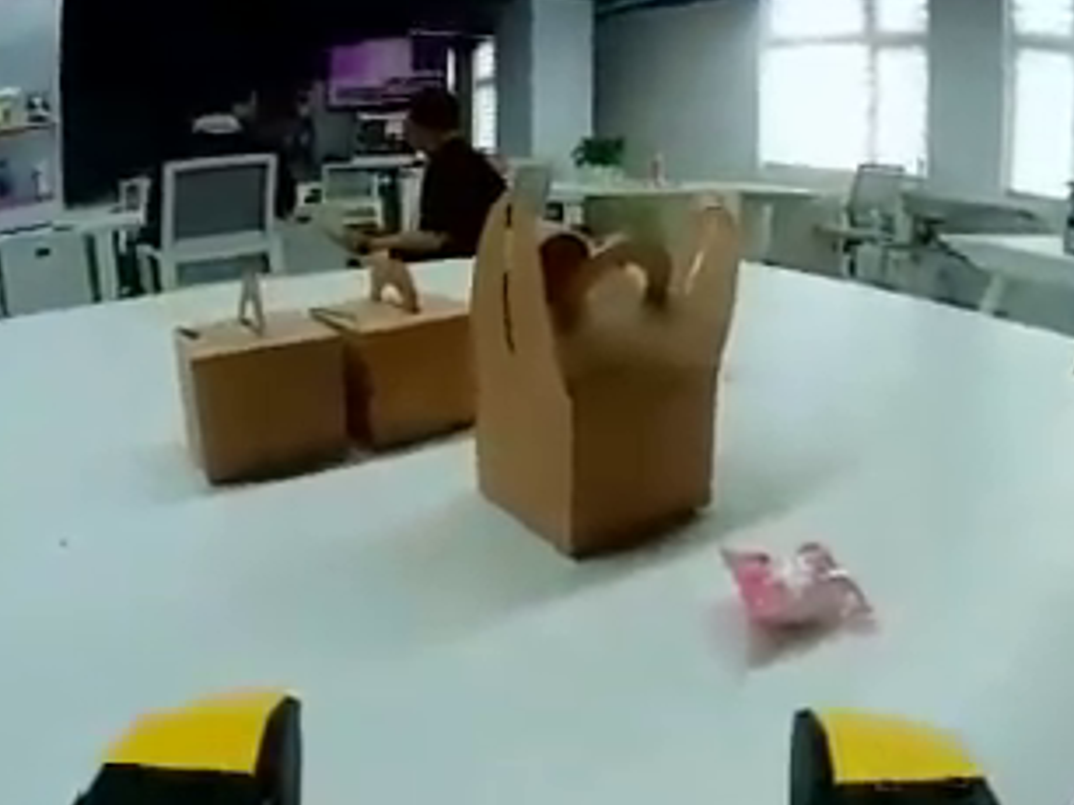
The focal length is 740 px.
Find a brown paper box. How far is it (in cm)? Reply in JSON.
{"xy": [407, 334], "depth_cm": 47.5}
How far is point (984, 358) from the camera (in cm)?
70.5
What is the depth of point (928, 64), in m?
4.216
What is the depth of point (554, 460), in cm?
35.5
